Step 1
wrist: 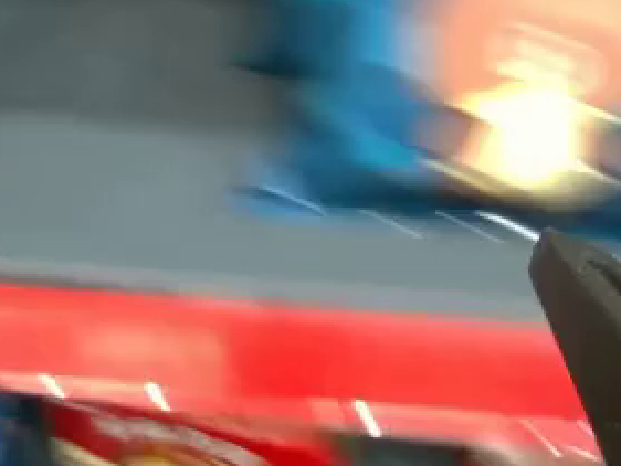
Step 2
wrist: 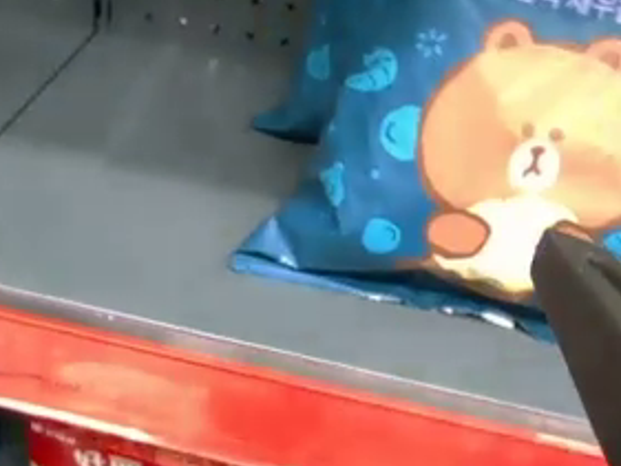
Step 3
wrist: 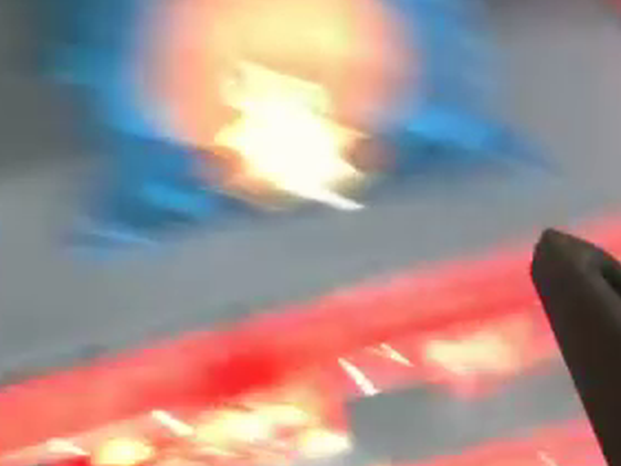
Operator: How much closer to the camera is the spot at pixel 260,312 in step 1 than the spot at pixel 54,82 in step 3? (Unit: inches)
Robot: 4.5 in.
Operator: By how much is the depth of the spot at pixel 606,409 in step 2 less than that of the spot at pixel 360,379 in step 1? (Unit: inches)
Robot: 7.3 in.
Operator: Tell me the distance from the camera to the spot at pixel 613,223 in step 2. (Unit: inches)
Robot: 11.3 in.
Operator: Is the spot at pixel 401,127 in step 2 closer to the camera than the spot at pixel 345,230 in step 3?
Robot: Yes.
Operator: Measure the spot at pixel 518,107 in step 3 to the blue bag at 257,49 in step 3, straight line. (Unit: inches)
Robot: 6.1 in.
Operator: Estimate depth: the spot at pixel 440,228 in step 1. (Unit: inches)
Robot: 12.6 in.
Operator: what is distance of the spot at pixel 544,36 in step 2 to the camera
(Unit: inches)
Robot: 10.8 in.
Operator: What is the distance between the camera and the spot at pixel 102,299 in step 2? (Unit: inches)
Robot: 11.3 in.
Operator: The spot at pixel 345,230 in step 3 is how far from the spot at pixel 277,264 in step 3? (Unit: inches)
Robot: 1.4 in.
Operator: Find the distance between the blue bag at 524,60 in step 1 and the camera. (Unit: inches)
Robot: 10.9 in.
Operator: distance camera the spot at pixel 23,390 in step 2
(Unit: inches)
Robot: 10.9 in.
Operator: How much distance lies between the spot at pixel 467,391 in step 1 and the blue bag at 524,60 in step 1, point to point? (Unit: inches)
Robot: 5.0 in.
